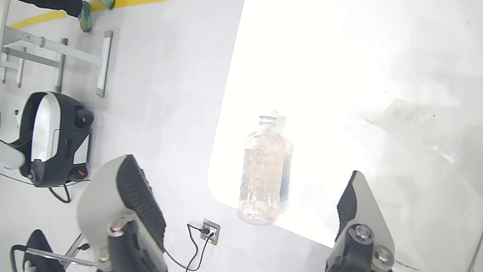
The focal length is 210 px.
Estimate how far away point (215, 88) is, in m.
1.13
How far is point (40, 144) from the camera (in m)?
1.33
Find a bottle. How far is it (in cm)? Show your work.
Pixel: (265, 146)
Endpoints: (256, 224), (269, 111)
Size in pixels = sqrt((269 - 256)^2 + (224 - 111)^2) = 114 px
True size ≈ 18.6 cm
Depth = focal length * true size / size in pixels = 210 * 18.6 / 114 = 34.3 cm
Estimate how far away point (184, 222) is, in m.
1.24
